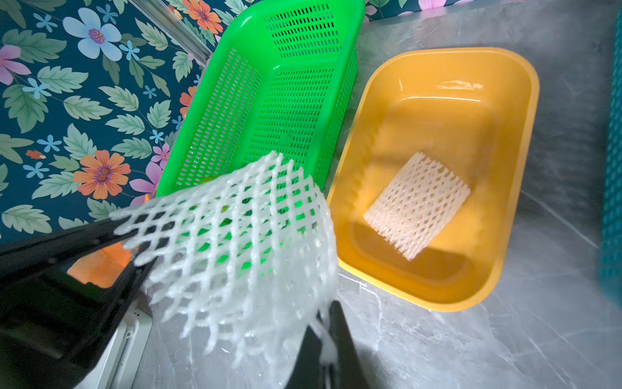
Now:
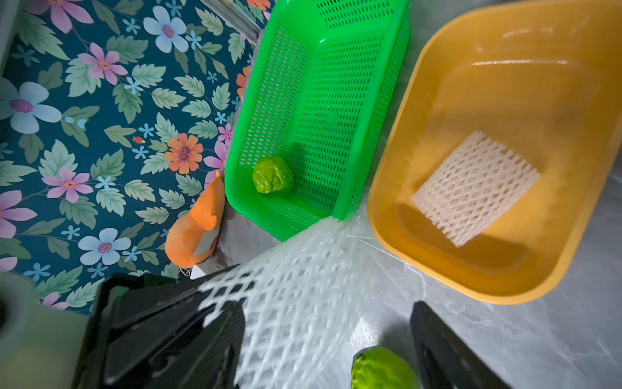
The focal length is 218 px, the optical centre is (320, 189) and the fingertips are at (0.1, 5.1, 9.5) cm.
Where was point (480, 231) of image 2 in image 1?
[427, 244]
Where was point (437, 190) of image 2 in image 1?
[387, 206]
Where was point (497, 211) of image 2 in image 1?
[440, 223]
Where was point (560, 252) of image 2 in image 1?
[493, 257]
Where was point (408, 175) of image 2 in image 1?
[360, 194]
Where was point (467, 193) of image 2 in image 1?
[414, 208]
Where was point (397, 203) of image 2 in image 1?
[350, 222]
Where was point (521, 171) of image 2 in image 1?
[455, 187]
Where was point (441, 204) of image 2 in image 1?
[391, 219]
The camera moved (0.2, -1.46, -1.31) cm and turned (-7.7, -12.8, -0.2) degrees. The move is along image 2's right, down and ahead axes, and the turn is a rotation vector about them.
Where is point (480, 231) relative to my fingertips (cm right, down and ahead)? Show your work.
Match in image 1: (427, 244)
Lens distortion: small
Without the rotation = (427, 244) rotated by (7.7, 12.8, 0.2) degrees = (492, 220)
Shift in x = 492 - 480 = 12 px
Pixels from centre = 492 - 320 = 172 px
Depth = (focal length × move right - pixels from centre × move ahead) / shift = (218 × 0.2 - 172 × (-1.31)) / 12 = (43.6 - (-225.32)) / 12 = 268.92 / 12 = 22.4 cm
Right of the camera ≈ 16.4 cm
Down from the camera ≈ 4.1 cm
Offset = (right, down, depth) - fingertips = (16.4, 4.1, 22.4) - (0.1, 5.1, 9.5) = (16.3, -1.0, 12.9) cm
Is that point where the fingertips would close? no
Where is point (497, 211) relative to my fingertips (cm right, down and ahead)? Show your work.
Match in image 1: (440, 223)
Lens distortion: small
Without the rotation = (440, 223) rotated by (7.7, 12.8, 0.2) degrees = (511, 197)
Shift in x = 511 - 497 = 14 px
Pixels from centre = 511 - 320 = 191 px
Depth = (focal length × move right - pixels from centre × move ahead) / shift = (218 × 0.2 - 191 × (-1.31)) / 14 = (43.6 - (-250.21)) / 14 = 293.81 / 14 = 21.0 cm
Right of the camera = (x - centre x) × depth / focal length = (497 - 320) × 21.0 / 218 = 17.1 cm
Down from the camera = (y - centre y) × depth / focal length = (211 - 189) × 21.0 / 218 = 2.1 cm
Offset = (right, down, depth) - fingertips = (17.1, 2.1, 21.0) - (0.1, 5.1, 9.5) = (17.0, -3.0, 11.5) cm
Is that point where the fingertips would close? no
